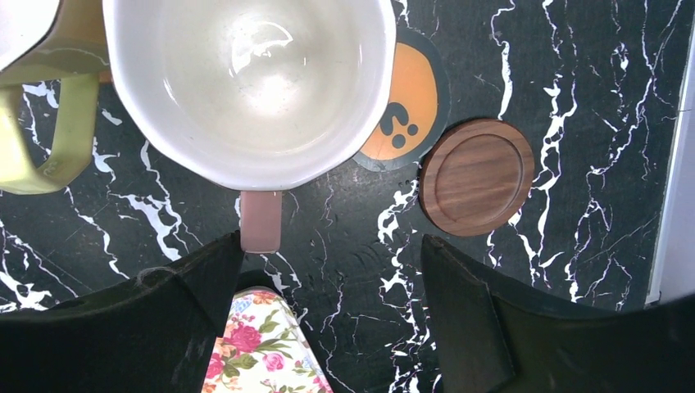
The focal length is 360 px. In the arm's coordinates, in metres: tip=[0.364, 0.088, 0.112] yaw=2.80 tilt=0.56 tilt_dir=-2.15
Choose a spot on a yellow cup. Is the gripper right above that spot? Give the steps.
Yellow cup: at (52, 32)
Where the gripper would land: (312, 179)
Offset right in the picture ≈ -0.074 m
Offset up in the picture ≈ 0.077 m
Picture right, in the arm's axes = (cos(yaw), sin(yaw)) = (cos(2.80), sin(2.80)) = (-0.942, 0.335)
Picture up, in the arm's axes = (-sin(yaw), cos(yaw)) = (-0.335, -0.942)
Move = offset right × picture right + offset up × picture up = -0.074 × (-0.942, 0.335) + 0.077 × (-0.335, -0.942) = (0.044, -0.097) m
New position = tip + move = (0.364, 0.088) + (0.044, -0.097) = (0.408, -0.009) m
Length of the move = √(0.044² + (-0.097)²) = 0.107 m
Lined up (within 0.02 m)? 0.107 ≥ 0.02, so no
